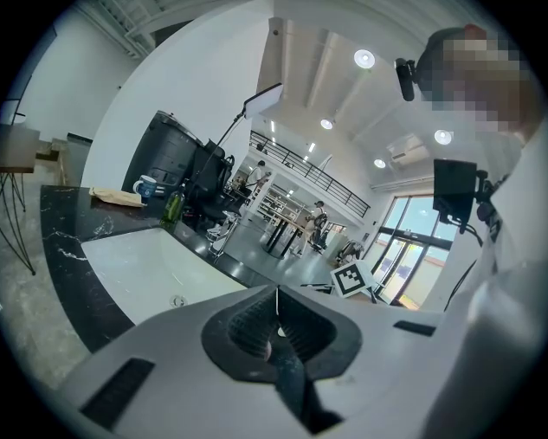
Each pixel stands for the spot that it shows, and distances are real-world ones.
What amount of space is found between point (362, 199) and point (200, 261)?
7282 millimetres

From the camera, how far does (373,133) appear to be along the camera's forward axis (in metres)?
4.00

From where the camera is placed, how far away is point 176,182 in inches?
47.16

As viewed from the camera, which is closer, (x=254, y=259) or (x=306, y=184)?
(x=254, y=259)

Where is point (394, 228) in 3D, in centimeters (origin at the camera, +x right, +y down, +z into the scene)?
(498.6, 36.3, 427.1)

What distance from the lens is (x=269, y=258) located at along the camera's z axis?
236.8cm

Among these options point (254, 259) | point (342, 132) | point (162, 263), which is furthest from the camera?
point (342, 132)

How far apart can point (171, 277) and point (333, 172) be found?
6853 mm

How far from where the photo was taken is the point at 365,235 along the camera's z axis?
5317 mm

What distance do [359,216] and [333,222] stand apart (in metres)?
1.32

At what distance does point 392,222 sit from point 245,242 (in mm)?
6033

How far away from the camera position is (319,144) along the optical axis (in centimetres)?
553.2

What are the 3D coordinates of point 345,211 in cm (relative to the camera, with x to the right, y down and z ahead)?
(339.3, -36.9, 570.3)

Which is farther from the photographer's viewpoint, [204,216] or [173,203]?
[204,216]

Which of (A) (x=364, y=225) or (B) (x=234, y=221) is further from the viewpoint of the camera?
(A) (x=364, y=225)

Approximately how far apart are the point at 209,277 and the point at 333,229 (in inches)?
263.89

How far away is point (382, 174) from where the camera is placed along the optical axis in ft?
16.79

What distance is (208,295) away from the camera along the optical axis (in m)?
0.40

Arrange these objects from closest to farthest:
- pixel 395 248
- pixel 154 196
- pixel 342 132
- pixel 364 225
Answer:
pixel 154 196 → pixel 395 248 → pixel 342 132 → pixel 364 225

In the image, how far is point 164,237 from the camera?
0.41 meters

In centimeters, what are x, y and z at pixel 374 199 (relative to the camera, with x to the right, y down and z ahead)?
(515.8, -102.5, 570.0)

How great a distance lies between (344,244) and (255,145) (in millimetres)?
6531

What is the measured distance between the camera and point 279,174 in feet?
19.19
